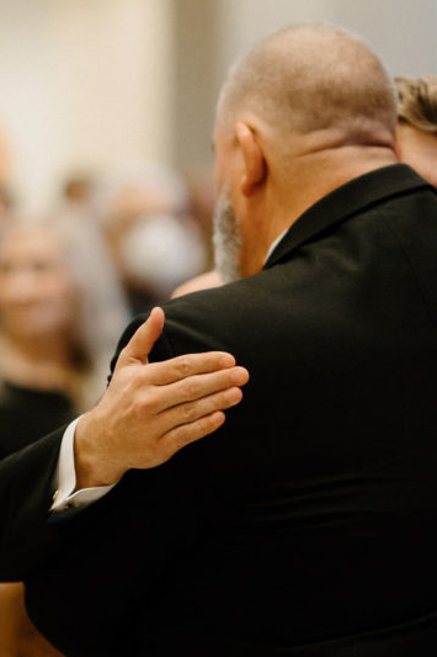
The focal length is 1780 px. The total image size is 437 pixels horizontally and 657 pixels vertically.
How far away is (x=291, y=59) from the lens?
2129 millimetres

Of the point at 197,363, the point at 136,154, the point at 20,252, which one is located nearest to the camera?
the point at 197,363

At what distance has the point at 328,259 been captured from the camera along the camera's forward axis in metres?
2.02

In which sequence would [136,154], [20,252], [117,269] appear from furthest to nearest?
[136,154] > [117,269] > [20,252]

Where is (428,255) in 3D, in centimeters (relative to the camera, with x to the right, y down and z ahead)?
(24, -8, 204)

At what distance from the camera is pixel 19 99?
535 inches

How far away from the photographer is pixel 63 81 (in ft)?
45.2

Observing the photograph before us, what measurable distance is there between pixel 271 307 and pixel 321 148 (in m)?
0.27

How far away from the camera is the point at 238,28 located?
11.6 metres

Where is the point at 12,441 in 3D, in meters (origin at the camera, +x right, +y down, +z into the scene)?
(-0.50, 0.27, 4.32)

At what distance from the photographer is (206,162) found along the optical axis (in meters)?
12.6

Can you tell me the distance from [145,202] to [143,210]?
0.04 metres

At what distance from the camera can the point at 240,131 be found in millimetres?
2130

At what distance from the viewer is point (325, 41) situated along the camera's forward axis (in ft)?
7.03

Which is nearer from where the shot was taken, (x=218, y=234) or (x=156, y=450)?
(x=156, y=450)

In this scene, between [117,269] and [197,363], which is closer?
[197,363]

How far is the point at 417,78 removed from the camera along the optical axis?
2.75 m

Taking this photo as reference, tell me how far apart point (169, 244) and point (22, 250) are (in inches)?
72.3

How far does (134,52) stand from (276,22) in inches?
92.7

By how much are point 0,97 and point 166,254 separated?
24.5 feet

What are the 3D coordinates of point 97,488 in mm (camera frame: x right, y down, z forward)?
(-131, 174, 1944)

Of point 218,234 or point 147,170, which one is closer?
point 218,234

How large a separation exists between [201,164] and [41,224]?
301 inches
